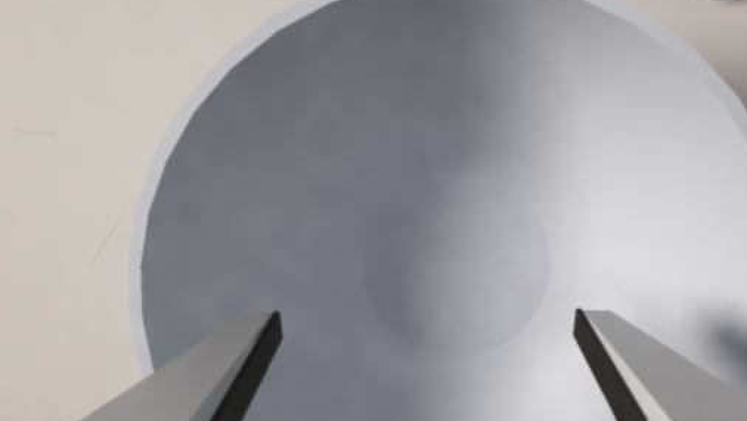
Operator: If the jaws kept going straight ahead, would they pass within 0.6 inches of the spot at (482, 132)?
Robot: no
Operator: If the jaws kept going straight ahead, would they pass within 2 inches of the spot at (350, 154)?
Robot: yes
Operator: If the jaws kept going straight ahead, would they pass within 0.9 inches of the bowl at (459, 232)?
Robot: yes
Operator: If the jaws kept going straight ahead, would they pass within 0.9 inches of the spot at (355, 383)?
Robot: no
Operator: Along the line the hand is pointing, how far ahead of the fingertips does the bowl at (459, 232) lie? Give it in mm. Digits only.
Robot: 55
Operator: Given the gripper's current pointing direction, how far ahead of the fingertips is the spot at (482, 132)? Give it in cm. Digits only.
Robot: 5.6
